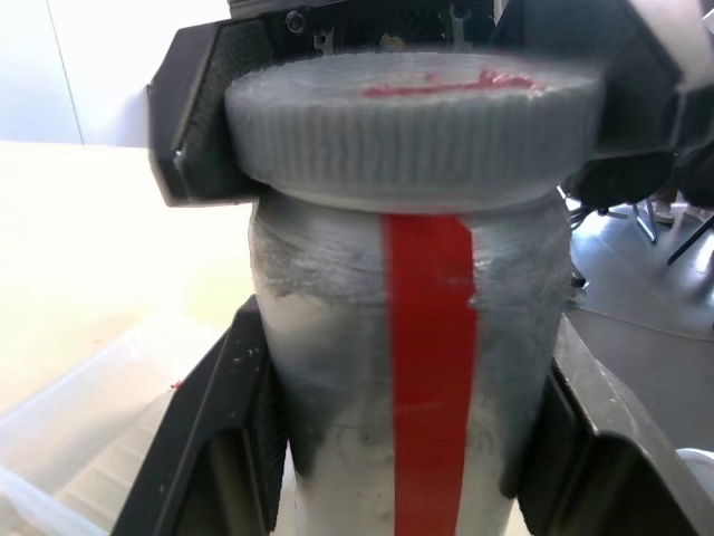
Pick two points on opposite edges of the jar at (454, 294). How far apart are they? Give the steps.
Physical size ≈ 4.2 cm
Opposite edges: (256, 294), (565, 294)
Size in the image = 565 - 256 = 309 px
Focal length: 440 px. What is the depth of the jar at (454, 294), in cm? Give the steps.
Distance = focal length * physical size / size in the image = 440 * 4.2 / 309 = 6.0 cm
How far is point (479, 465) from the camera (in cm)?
6.3
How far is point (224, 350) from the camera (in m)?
0.067
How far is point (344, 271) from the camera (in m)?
0.055
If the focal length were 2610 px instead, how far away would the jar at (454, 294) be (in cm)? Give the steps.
Distance = focal length * physical size / size in the image = 2610 * 4.2 / 309 = 35.5 cm
